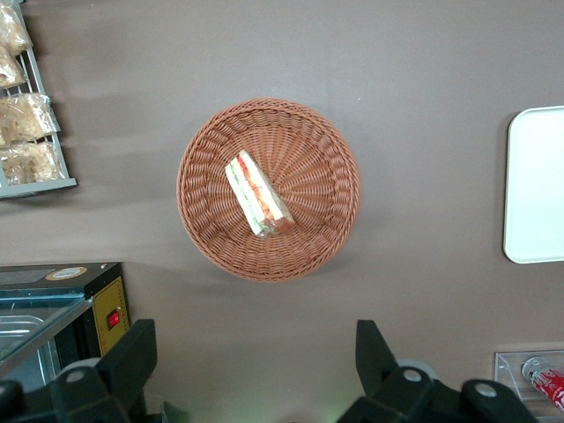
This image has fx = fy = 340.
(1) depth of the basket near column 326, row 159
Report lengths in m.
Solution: roughly 0.568 m
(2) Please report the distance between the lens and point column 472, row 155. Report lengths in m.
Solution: roughly 0.574 m
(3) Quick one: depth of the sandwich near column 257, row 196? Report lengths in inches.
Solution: roughly 19.9 in
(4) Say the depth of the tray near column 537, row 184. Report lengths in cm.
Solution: roughly 57.8 cm
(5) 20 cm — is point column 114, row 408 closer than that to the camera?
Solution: yes
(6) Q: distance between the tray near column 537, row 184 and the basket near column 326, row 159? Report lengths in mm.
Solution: roughly 363 mm
